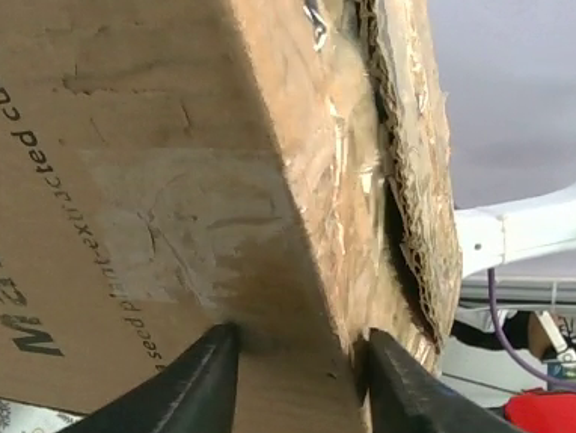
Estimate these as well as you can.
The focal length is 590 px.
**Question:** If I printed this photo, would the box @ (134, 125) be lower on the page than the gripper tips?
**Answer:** No

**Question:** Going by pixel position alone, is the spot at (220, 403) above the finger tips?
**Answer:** No

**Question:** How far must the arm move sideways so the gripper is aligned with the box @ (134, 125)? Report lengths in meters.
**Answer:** Left: 0.030 meters

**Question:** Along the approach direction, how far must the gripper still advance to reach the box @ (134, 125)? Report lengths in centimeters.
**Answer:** 0.8 centimeters

